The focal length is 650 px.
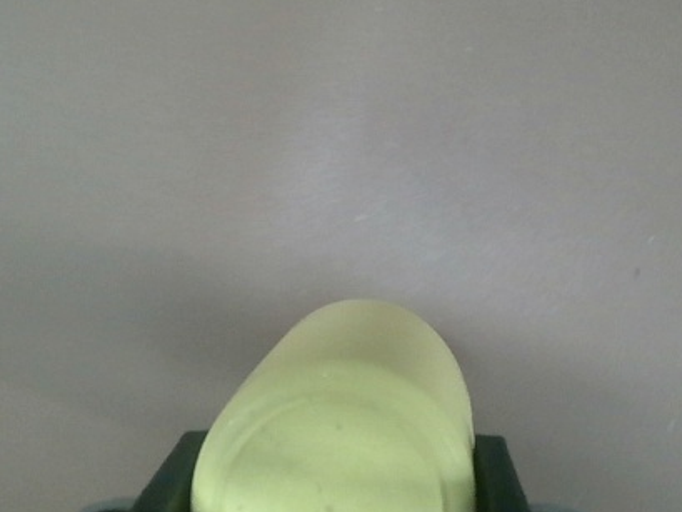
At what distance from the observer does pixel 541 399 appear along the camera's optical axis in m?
0.280

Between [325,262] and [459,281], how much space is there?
0.060m

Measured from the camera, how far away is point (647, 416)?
276mm

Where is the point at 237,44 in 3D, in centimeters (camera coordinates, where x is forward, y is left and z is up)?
(29.8, 4.7, 9.8)

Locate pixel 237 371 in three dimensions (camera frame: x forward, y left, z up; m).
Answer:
(0.292, 0.045, -0.051)

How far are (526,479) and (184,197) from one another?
197mm

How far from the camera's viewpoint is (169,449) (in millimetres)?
293

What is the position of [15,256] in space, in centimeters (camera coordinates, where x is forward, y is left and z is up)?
(30.3, 14.6, 0.0)

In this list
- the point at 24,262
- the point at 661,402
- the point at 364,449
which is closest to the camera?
the point at 364,449

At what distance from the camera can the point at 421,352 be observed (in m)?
0.180

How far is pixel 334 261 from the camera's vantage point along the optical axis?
29.0 centimetres

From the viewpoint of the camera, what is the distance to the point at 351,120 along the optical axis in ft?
0.959

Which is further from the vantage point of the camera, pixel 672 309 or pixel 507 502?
pixel 672 309

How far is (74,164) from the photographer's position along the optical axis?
30.2cm

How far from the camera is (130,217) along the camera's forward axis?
11.76 inches

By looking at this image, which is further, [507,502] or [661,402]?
[661,402]

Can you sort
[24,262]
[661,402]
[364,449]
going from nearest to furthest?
1. [364,449]
2. [661,402]
3. [24,262]

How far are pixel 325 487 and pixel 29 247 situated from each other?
23.3 centimetres

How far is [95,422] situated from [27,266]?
0.253ft

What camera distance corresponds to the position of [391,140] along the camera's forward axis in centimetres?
29.0

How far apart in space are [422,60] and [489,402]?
0.514 ft

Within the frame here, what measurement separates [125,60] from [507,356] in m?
0.220
